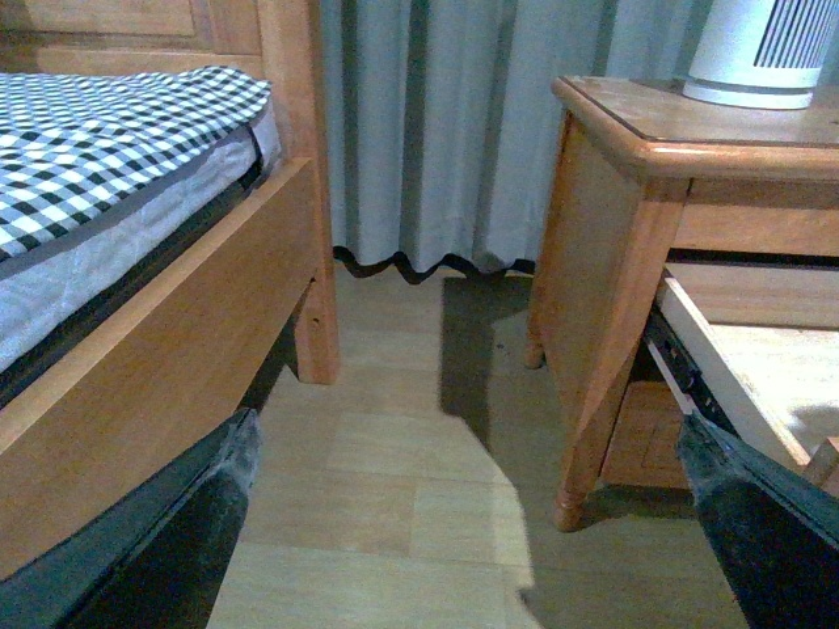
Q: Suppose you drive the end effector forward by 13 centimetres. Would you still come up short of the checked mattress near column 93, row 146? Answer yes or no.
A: yes
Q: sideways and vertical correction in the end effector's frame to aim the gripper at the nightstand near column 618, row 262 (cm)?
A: Aligning the claw with the nightstand near column 618, row 262 in gripper coordinates takes 17.3 centimetres right and 12.1 centimetres down.
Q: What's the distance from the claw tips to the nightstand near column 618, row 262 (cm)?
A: I'd put it at 41.7 centimetres.
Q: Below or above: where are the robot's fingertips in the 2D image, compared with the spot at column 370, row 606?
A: The robot's fingertips appear above the spot at column 370, row 606 in the 2D image.
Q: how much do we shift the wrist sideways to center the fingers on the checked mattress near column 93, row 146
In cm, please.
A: Roughly 22.7 centimetres left for the checked mattress near column 93, row 146.
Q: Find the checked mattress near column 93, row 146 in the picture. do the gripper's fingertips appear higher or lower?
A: The gripper's fingertips are lower in the picture.
